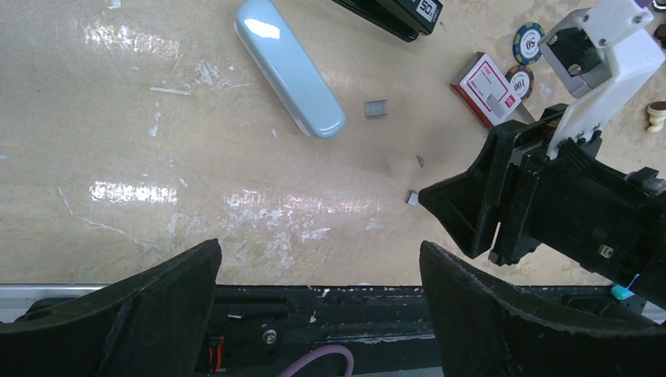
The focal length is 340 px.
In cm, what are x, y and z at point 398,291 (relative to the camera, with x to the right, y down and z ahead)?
(6.7, 11.2, 37.5)

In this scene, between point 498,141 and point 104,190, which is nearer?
point 498,141

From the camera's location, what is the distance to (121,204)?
10.12 inches

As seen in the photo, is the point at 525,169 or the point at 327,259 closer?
the point at 525,169

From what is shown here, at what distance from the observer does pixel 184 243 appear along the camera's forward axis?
282 mm

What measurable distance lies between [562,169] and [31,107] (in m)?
0.336

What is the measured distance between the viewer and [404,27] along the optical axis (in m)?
0.282

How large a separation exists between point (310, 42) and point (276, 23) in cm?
5.3

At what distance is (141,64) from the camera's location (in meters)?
0.235

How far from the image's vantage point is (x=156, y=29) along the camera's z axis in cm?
23.2

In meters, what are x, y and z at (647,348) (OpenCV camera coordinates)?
(0.041, 0.021, 0.044)

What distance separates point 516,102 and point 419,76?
0.107 m

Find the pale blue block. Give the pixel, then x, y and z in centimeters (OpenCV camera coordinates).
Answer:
[289, 67], at (-3.3, -8.3, 22.6)

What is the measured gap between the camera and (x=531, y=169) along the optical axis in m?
0.184

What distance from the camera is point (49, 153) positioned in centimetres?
23.2

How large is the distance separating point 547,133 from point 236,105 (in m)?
0.215

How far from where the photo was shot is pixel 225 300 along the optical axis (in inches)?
12.01

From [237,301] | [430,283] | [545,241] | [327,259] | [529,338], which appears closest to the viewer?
[529,338]
